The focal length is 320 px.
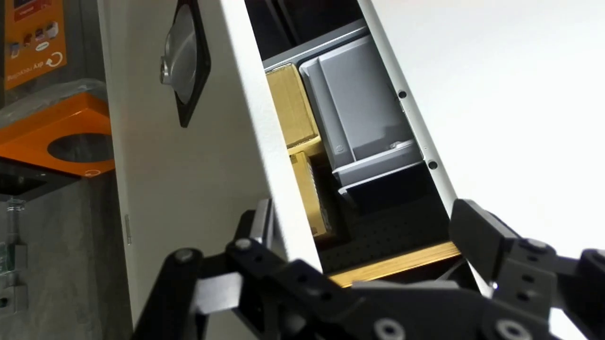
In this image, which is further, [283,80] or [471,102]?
[283,80]

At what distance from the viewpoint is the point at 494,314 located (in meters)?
0.075

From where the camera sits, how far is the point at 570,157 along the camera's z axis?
50.3cm

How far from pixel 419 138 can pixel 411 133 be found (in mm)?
59

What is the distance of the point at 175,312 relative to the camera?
8.3cm

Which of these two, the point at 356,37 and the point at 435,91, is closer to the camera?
the point at 435,91

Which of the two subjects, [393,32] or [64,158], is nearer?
[393,32]

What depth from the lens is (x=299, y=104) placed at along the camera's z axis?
71.8 cm

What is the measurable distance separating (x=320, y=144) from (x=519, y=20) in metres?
0.425

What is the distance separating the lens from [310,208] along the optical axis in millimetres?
695

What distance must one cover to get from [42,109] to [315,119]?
26.71 inches

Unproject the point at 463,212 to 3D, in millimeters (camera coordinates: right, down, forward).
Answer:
(75, 19, 147)

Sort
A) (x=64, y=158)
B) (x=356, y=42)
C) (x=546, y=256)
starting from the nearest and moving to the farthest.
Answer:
1. (x=546, y=256)
2. (x=356, y=42)
3. (x=64, y=158)

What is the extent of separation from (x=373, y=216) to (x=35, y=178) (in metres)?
1.040

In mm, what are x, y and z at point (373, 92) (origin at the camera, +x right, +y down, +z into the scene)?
(161, -163, 684)

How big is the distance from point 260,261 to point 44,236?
4.341 feet

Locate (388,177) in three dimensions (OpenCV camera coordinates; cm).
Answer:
(18.4, 1.6, 65.1)

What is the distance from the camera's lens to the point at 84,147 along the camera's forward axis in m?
1.109

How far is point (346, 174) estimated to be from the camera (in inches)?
25.97

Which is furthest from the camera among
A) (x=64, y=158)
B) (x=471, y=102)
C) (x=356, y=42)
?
(x=64, y=158)

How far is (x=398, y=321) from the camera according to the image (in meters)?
0.073

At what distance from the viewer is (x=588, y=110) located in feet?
1.679

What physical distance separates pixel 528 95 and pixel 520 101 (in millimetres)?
16
